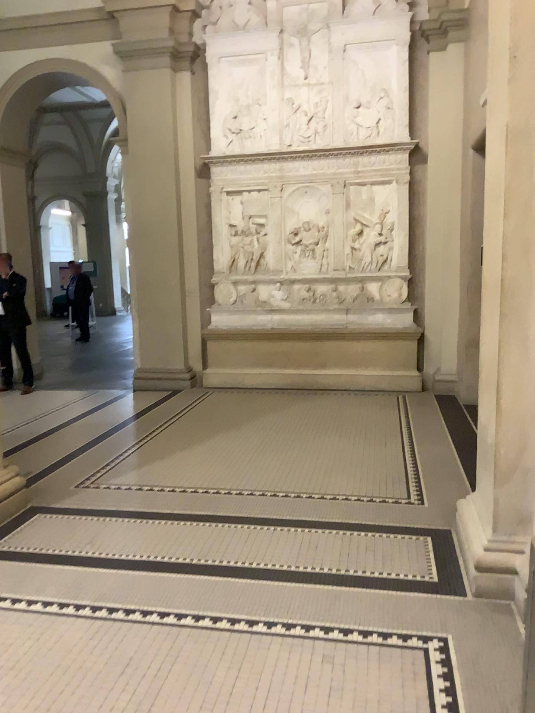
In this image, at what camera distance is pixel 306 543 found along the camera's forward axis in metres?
3.28

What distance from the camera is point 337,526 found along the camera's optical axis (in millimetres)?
3482

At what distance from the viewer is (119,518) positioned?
3.66 meters

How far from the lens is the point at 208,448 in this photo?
16.0ft

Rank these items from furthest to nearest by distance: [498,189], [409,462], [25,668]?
[409,462], [498,189], [25,668]

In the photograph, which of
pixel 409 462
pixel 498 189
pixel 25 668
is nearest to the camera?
pixel 25 668

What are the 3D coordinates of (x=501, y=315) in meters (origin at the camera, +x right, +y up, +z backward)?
(1.09, 0.19, -2.78)

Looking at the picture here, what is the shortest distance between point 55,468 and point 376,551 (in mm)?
2527

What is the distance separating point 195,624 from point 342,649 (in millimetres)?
640

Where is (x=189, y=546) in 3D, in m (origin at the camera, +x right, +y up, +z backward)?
(-0.44, -1.06, -3.28)

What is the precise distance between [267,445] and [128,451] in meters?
1.14

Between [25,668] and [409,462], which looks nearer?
[25,668]

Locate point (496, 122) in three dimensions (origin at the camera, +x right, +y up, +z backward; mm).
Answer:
(980, 1000, -2551)

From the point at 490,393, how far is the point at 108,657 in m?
2.06

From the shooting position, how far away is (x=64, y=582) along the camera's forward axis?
2900mm

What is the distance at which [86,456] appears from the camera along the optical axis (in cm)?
472

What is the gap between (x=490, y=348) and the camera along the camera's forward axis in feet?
9.39

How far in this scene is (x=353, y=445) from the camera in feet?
16.0

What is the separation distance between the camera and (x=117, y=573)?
2.97 metres

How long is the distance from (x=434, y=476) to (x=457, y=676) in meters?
2.13

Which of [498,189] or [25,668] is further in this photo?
[498,189]

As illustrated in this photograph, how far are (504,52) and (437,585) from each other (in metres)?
2.39
